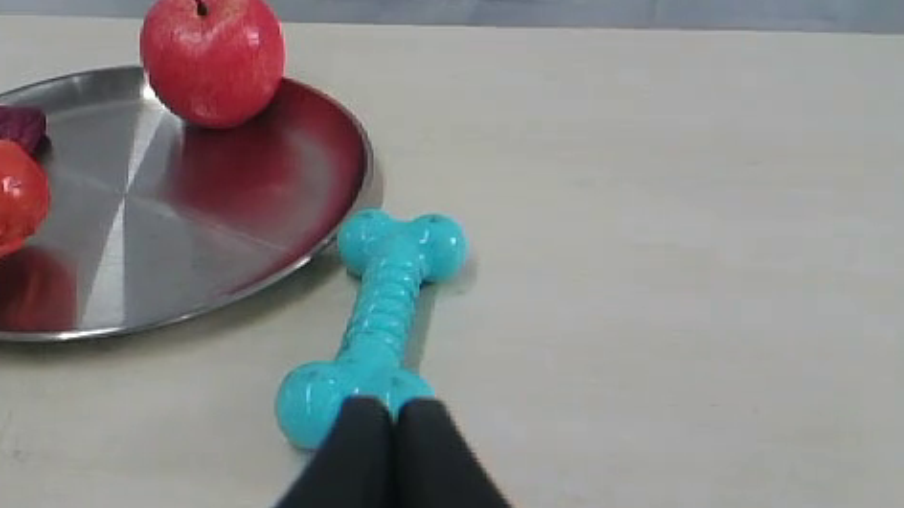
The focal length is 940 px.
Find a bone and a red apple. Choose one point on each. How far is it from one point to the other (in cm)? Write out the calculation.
Bone: at (397, 257), depth ≈ 41.3 cm
Red apple: at (209, 37), depth ≈ 51.3 cm
Difference across the image ≈ 15.3 cm
Depth difference = 51.3 − 41.3 = 10.0 cm
Total distance = √(difference across the image² + depth difference²) = √(15.3² + 10.0²) = 18.3 cm
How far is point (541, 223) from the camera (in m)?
0.48
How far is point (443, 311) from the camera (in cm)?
42.3
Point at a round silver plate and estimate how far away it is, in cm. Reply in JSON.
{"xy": [175, 219], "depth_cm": 48.9}
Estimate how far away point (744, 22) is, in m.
1.05
